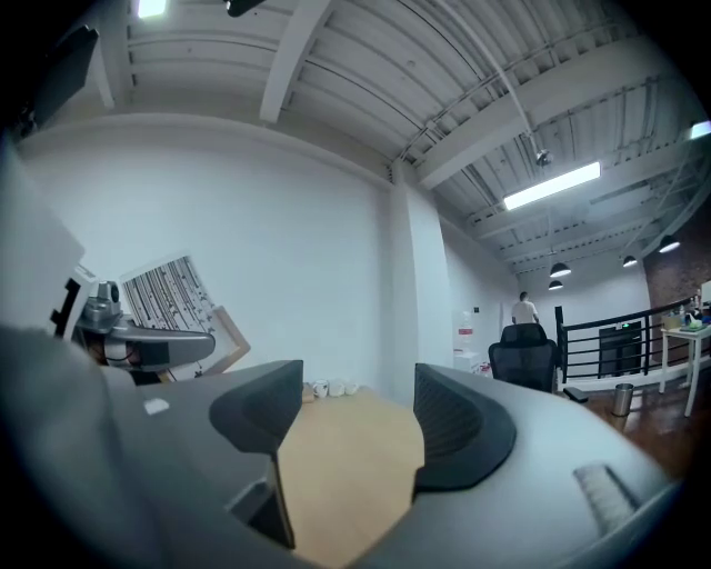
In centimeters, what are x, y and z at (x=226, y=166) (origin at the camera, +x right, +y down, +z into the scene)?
(-91.0, -81.8, 84.6)

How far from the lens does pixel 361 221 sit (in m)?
1.374

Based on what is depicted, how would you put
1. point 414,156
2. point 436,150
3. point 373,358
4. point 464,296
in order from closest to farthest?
1. point 373,358
2. point 436,150
3. point 414,156
4. point 464,296

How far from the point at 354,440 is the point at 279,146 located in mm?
1928

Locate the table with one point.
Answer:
[346,456]

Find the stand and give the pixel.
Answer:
[169, 292]

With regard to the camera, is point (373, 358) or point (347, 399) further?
point (373, 358)

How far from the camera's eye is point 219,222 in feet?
2.623

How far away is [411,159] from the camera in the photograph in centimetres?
161.2

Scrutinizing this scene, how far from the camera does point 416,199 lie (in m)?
1.500

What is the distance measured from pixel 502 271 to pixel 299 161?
498.5cm

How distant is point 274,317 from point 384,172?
1689 millimetres

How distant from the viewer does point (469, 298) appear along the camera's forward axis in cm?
222.7

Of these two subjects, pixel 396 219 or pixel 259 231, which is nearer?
pixel 259 231

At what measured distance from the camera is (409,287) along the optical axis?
1.268m

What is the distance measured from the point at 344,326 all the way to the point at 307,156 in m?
1.432

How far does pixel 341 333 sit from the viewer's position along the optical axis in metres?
1.087

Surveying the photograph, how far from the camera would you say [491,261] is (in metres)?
3.144

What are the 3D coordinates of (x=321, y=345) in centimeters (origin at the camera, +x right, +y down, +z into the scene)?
(-22.2, 38.3, 100.4)
